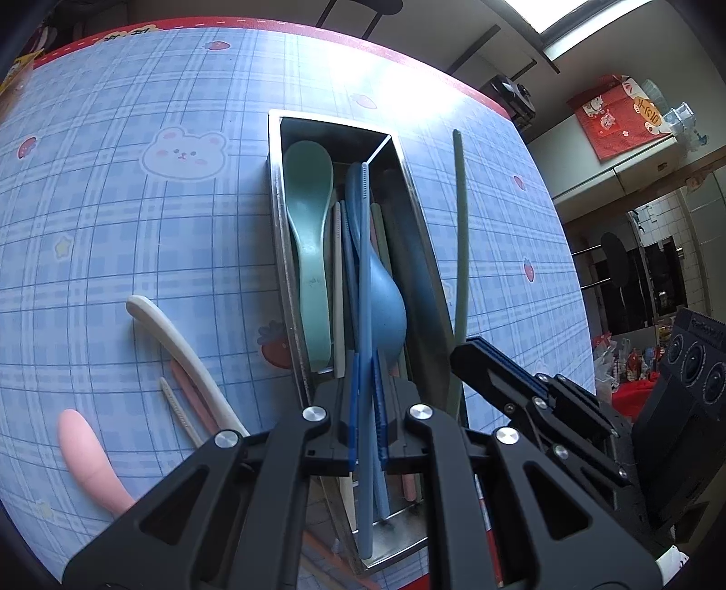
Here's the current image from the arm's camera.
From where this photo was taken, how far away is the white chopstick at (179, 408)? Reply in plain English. The white chopstick at (179, 408) sits 11.5 centimeters from the camera.
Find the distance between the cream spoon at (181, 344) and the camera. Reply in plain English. The camera sees the cream spoon at (181, 344) at a depth of 11.5 centimeters.
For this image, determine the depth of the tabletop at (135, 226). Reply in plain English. The tabletop at (135, 226) lies at roughly 12.5 centimeters from the camera.
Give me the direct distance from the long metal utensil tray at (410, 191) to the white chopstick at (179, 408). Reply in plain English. The distance from the long metal utensil tray at (410, 191) to the white chopstick at (179, 408) is 19.1 centimeters.
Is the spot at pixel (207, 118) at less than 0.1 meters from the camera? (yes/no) No.
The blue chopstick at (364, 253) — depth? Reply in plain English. The blue chopstick at (364, 253) has a depth from the camera of 13.8 centimeters.
